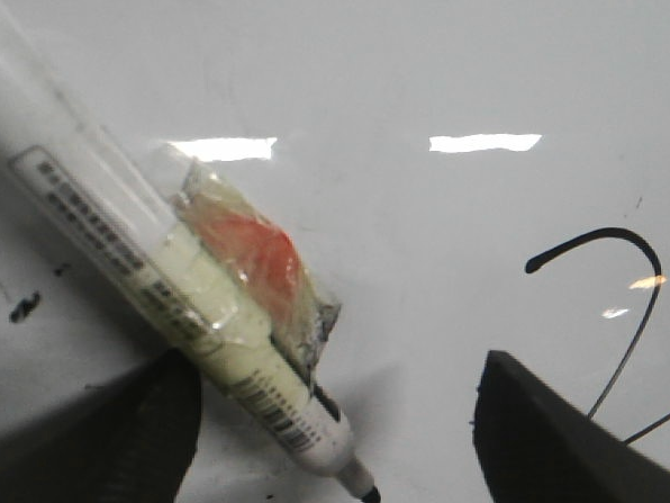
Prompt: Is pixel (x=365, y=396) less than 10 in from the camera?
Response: yes

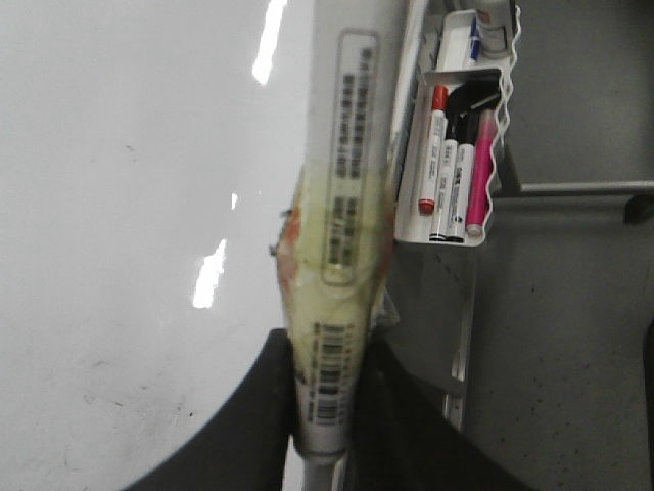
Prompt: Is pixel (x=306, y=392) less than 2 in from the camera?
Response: no

